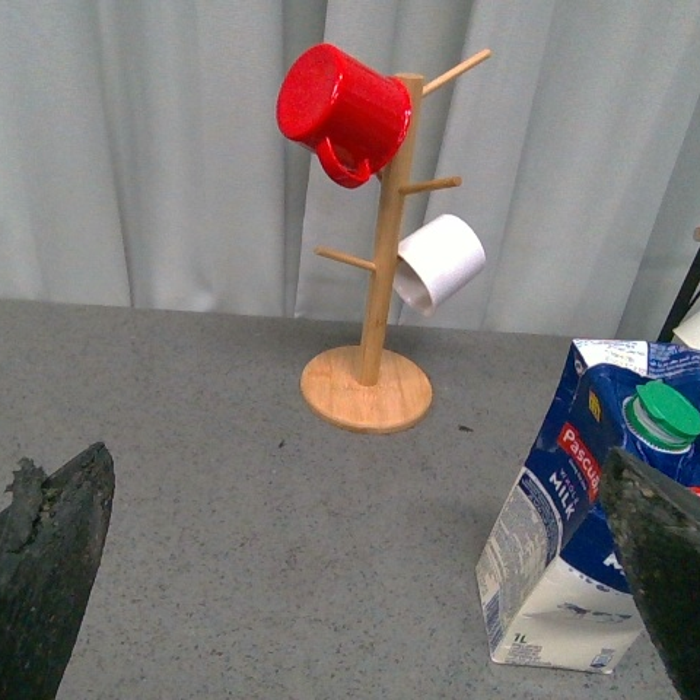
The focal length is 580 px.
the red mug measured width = 9 centimeters
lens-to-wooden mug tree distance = 50 centimeters
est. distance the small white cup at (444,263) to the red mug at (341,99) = 18 centimeters
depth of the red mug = 37 centimeters
